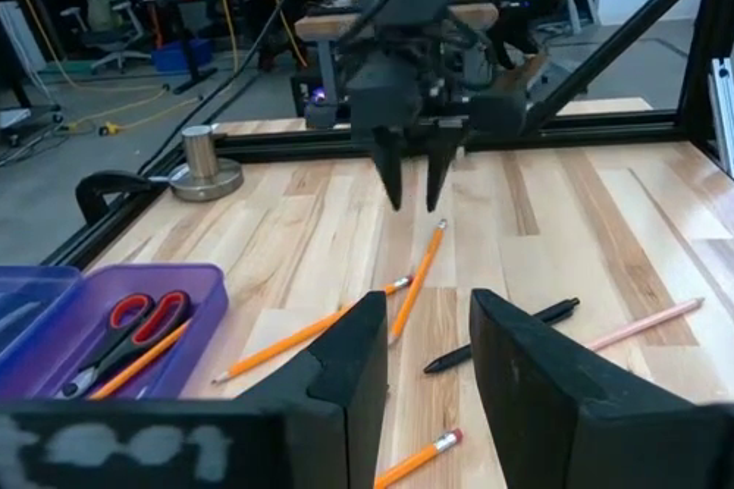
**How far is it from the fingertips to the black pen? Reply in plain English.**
The black pen sits 309mm from the gripper's fingertips.

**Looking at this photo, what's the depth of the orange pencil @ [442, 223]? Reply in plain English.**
The orange pencil @ [442, 223] appears at a camera distance of 523mm.

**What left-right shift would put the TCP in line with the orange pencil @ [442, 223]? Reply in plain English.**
The lateral offset of the orange pencil @ [442, 223] from the gripper fingertips is 47mm right.

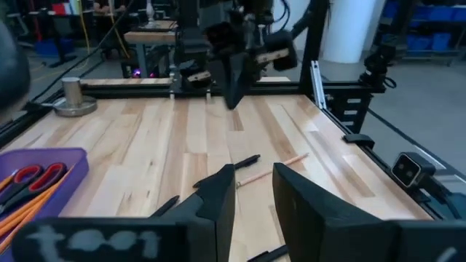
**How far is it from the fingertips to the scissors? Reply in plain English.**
The scissors sits 424mm from the gripper's fingertips.

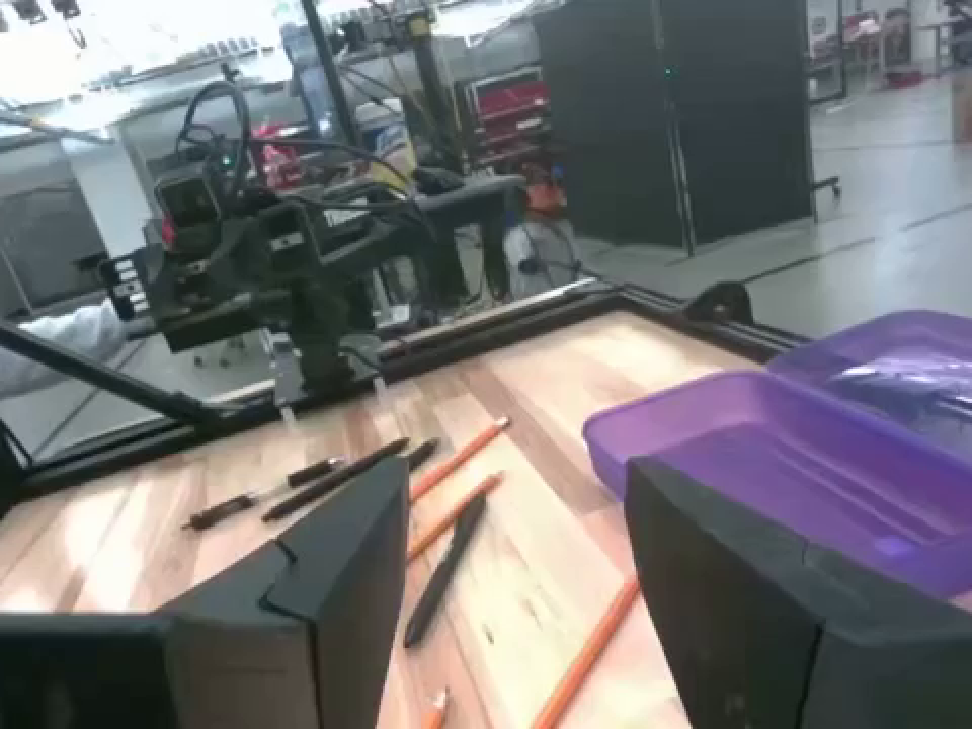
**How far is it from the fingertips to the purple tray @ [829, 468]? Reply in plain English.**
The purple tray @ [829, 468] sits 363mm from the gripper's fingertips.

